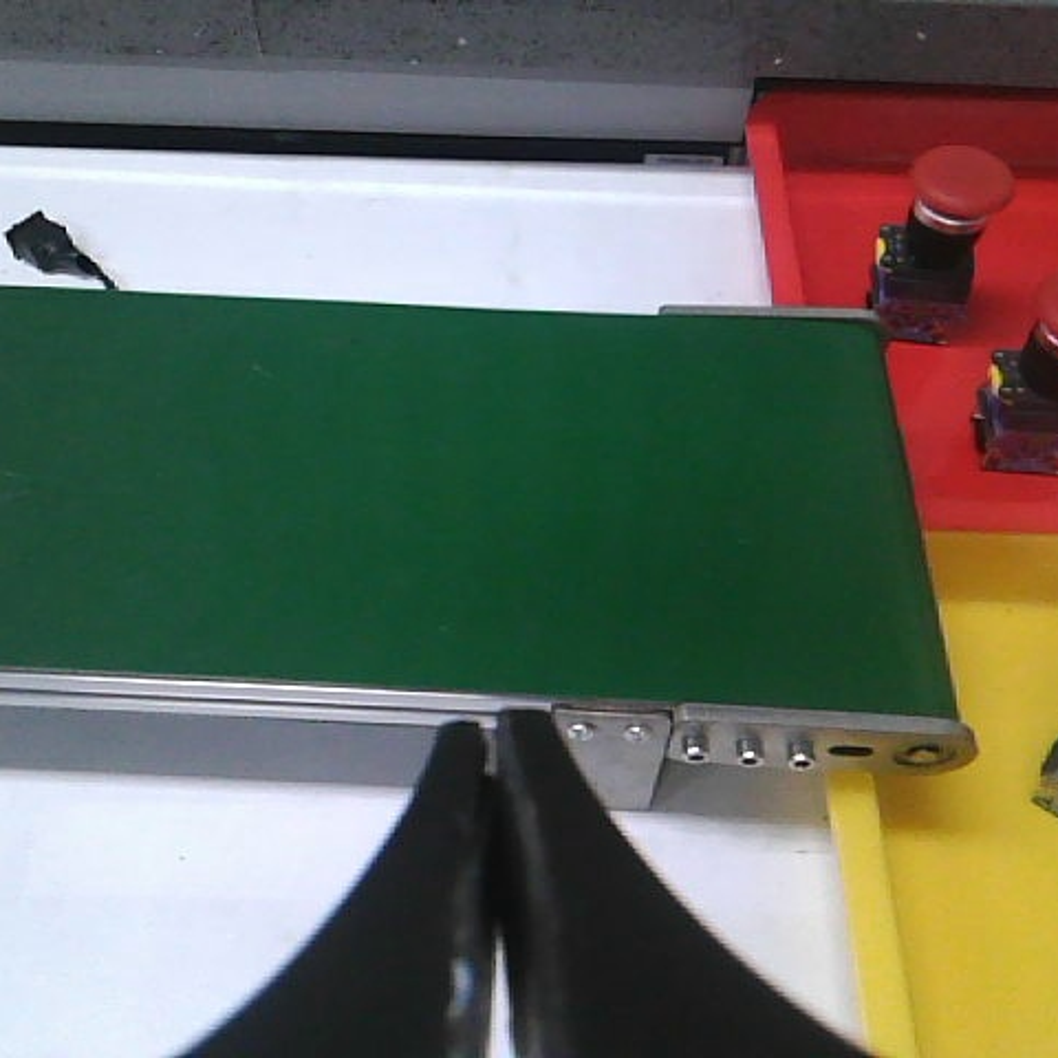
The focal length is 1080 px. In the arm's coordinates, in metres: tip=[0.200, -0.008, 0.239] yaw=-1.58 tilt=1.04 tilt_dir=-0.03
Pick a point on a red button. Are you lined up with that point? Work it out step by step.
Red button: at (964, 181)
Going straight down, the gripper lands: below the image
Error right in the image ≈ 0.179 m
Error up in the image ≈ 0.301 m
Image right, in the arm's axes = (cos(yaw), sin(yaw)) = (cos(-1.58), sin(-1.58)) = (-0.009, -1.000)
Image up, in the arm's axes = (-sin(yaw), cos(yaw)) = (1.000, -0.009)
Move = error right * image right + error up * image up = 0.179 * (-0.009, -1.000) + 0.301 * (1.000, -0.009) = (0.299, -0.182) m
Goal = tip + move = (0.200, -0.008) + (0.299, -0.182) = (0.499, -0.190) m
Distance to move = sqrt(0.299^2 + (-0.182)^2) = 0.350 m
Lined up (within 0.02 m)? 0.350 >= 0.02, so no
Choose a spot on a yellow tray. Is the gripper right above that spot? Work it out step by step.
Yellow tray: at (1008, 935)
Going straight down, the gripper lands: below the image
Error right in the image ≈ 0.154 m
Error up in the image ≈ 0.053 m
Image right, in the arm's axes = (cos(yaw), sin(yaw)) = (cos(-1.58), sin(-1.58)) = (-0.009, -1.000)
Image up, in the arm's axes = (-sin(yaw), cos(yaw)) = (1.000, -0.009)
Move = error right * image right + error up * image up = 0.154 * (-0.009, -1.000) + 0.053 * (1.000, -0.009) = (0.052, -0.154) m
Goal = tip + move = (0.200, -0.008) + (0.052, -0.154) = (0.252, -0.162) m
Distance to move = sqrt(0.052^2 + (-0.154)^2) = 0.163 m
Lined up (within 0.02 m)? 0.163 >= 0.02, so no
